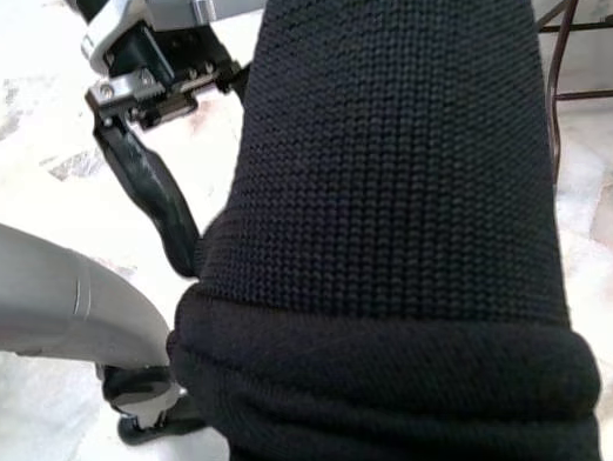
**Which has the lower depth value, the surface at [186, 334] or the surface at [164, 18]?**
The surface at [186, 334].

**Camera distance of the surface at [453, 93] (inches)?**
3.2 in.

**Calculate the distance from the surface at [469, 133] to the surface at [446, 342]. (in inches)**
1.4 in.

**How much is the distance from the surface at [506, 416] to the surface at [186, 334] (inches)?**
2.2 in.

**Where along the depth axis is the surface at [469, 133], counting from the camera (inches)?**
3.2 in.

